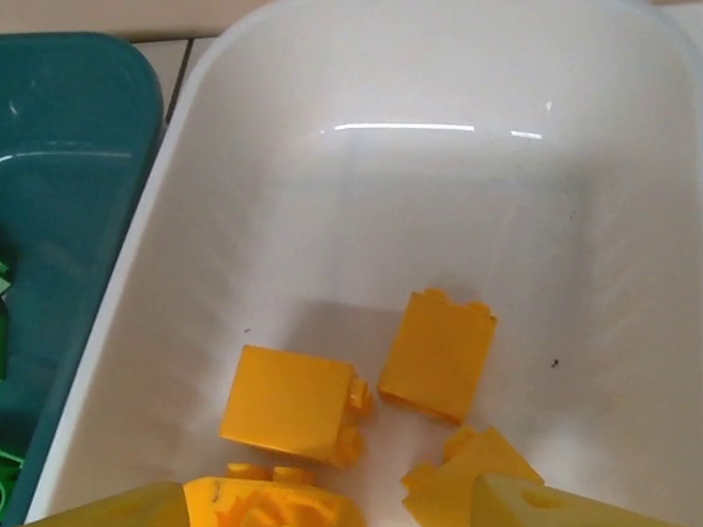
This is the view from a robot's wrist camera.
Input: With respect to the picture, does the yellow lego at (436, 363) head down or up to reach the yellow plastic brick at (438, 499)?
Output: down
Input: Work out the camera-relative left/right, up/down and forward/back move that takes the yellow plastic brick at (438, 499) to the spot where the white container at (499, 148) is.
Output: 43 millimeters to the right, 122 millimeters up and 74 millimeters forward
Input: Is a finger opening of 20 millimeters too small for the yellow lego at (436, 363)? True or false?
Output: true
